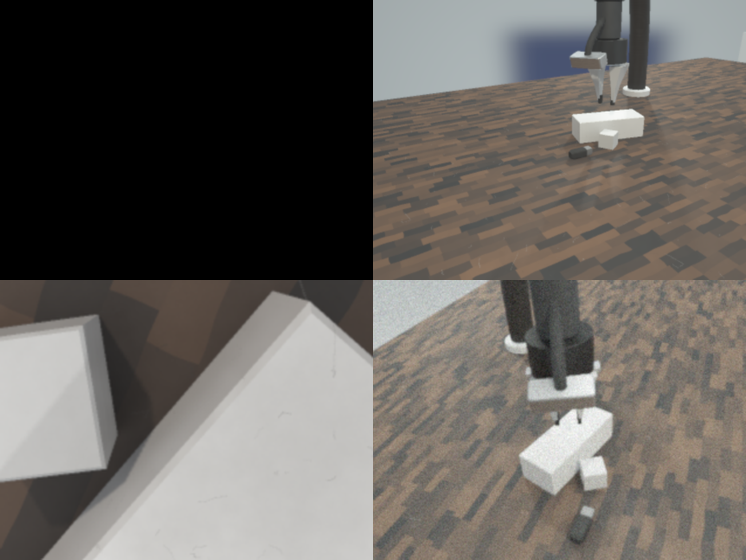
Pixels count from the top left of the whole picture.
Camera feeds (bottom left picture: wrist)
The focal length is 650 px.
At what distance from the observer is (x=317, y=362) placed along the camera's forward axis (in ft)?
0.405

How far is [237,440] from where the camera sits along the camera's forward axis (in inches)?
4.98

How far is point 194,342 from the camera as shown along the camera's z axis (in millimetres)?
171

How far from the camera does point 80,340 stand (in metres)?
0.139

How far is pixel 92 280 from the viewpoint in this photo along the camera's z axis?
6.58 inches

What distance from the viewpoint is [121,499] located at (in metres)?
0.145

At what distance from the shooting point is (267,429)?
0.414 feet

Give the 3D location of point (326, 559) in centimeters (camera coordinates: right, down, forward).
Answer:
(2.8, 2.8, 13.3)

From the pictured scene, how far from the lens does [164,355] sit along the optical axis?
172 mm

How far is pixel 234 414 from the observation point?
0.125 metres
